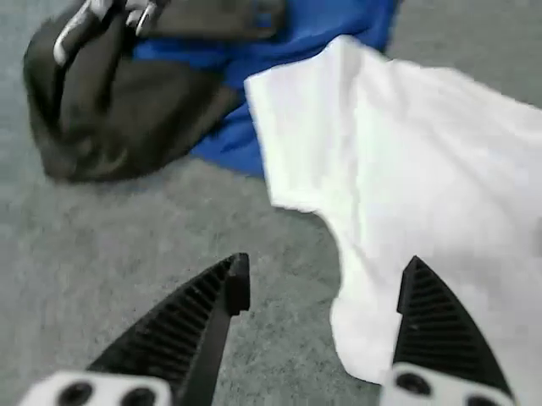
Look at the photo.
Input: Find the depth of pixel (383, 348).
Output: 25.8 cm
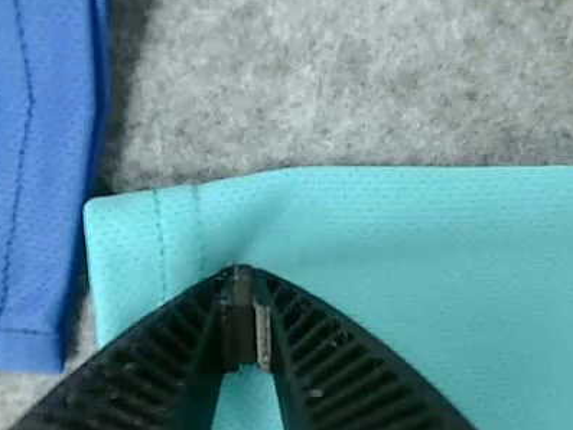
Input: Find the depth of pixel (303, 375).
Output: 9.4 cm
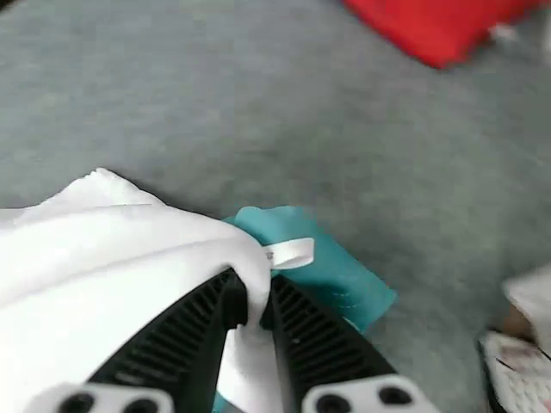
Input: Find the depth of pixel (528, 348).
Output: 27.7 cm
